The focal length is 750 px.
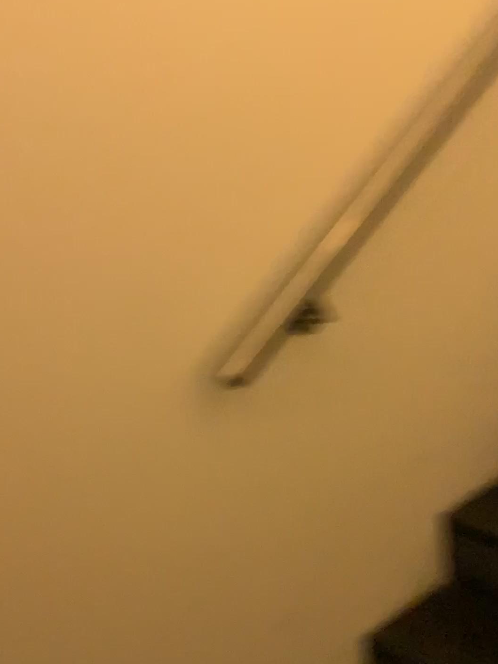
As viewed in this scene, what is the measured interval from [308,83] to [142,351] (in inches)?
20.5

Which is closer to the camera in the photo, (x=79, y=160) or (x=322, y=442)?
(x=79, y=160)

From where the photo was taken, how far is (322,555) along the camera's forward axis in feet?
4.71

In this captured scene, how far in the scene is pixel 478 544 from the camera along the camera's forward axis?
156cm

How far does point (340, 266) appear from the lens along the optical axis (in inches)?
48.1

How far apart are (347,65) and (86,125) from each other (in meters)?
0.51

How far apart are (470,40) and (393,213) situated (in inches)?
13.1

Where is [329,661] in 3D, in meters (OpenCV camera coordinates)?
(0.16, 0.67, 1.49)

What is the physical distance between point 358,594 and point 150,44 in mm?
1106

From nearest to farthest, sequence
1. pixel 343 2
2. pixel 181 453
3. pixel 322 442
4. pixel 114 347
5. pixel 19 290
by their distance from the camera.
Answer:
pixel 19 290
pixel 114 347
pixel 181 453
pixel 343 2
pixel 322 442

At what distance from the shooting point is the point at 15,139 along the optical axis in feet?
3.13

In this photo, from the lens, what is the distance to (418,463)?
1.59 metres

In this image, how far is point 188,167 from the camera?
1.12m

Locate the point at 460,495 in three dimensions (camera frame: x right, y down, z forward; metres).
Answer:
(0.48, 0.38, 1.71)

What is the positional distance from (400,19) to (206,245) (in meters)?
0.57

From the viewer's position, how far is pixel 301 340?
1319mm

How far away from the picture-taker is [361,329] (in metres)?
1.41

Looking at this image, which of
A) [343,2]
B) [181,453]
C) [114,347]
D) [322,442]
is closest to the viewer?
[114,347]

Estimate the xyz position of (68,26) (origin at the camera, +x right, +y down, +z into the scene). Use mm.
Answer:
(-231, -390, 979)

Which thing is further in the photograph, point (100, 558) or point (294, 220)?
point (294, 220)

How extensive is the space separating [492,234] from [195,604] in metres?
1.00

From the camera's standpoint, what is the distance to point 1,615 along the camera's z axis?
40.4 inches

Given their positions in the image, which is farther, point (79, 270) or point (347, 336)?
point (347, 336)
